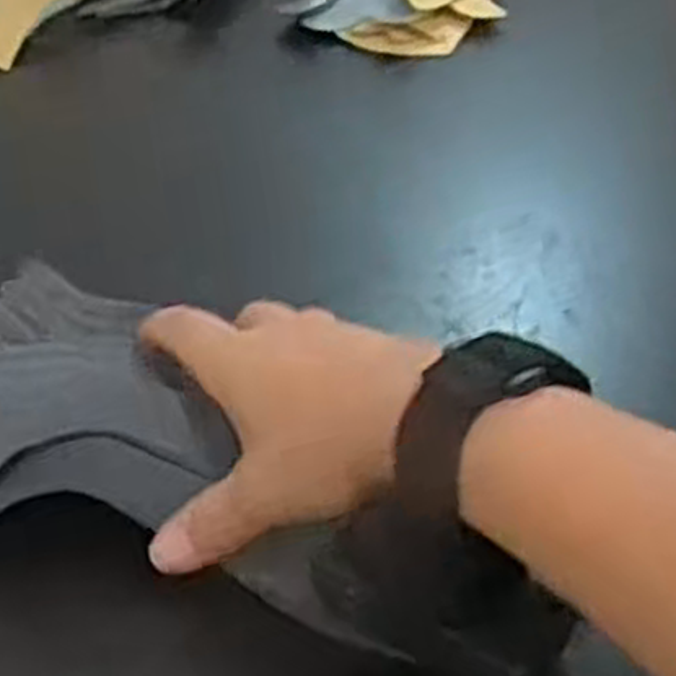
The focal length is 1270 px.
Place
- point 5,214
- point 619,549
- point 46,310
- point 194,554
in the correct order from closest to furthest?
1. point 619,549
2. point 194,554
3. point 46,310
4. point 5,214

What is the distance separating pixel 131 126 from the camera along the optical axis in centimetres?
78.7

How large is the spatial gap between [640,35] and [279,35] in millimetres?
861

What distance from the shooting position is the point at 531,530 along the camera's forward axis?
0.32 m

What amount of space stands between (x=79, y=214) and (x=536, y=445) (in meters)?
0.52

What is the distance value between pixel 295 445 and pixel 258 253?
440 mm

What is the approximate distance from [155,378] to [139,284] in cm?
34.9

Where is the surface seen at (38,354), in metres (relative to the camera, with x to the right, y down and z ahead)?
(-0.113, 0.006, 0.474)

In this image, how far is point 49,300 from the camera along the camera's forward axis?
1.747 ft

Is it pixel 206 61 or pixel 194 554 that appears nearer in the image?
pixel 194 554

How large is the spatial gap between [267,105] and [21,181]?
6.35 inches

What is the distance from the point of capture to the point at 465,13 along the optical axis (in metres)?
0.79

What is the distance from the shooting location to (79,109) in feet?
2.54

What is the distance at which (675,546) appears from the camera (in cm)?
29.6

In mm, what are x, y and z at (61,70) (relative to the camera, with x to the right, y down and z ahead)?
(-170, -164, 768)

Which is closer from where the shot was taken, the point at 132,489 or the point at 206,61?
the point at 132,489

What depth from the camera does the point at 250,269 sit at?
80.9cm

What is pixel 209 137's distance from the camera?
0.80 meters

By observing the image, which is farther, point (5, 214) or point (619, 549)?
point (5, 214)

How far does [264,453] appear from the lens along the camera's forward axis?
389 mm

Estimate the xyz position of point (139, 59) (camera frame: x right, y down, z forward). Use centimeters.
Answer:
(-12.4, -17.4, 78.3)

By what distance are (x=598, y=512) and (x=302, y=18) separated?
1.798 ft

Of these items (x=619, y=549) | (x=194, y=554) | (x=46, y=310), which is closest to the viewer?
(x=619, y=549)
